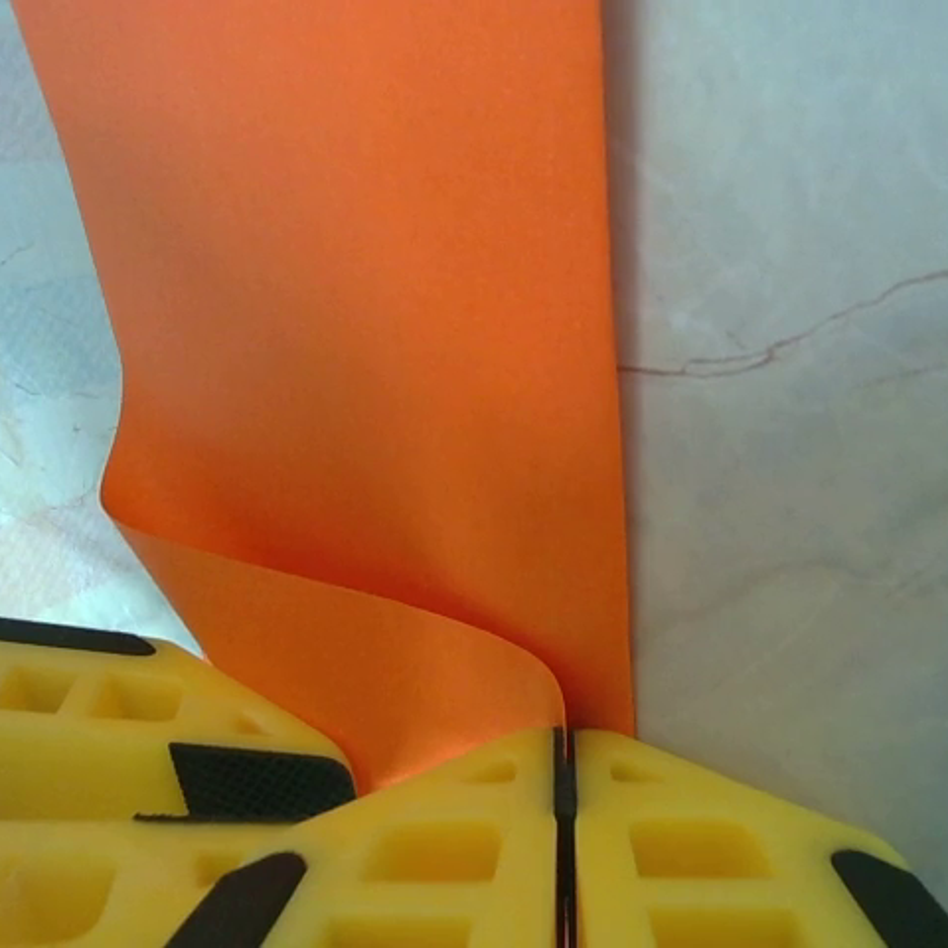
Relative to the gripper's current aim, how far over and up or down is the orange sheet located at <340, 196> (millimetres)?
left 24 mm and up 63 mm

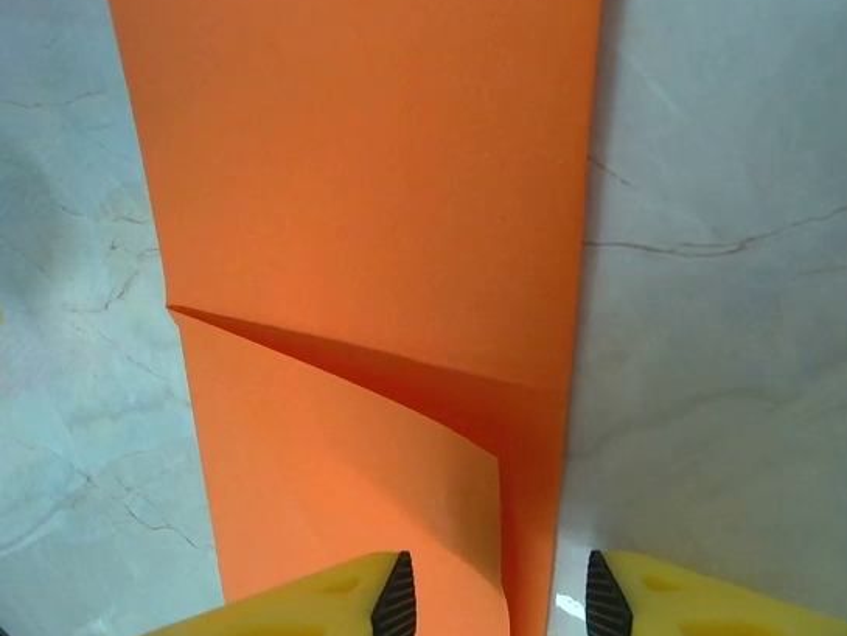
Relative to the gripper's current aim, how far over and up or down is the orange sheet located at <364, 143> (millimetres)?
left 21 mm and up 60 mm

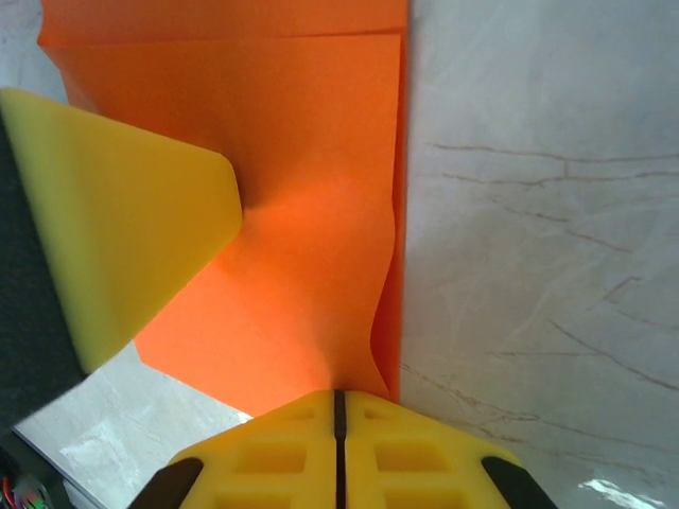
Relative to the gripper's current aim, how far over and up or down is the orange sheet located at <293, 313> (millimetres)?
left 10 mm and up 22 mm

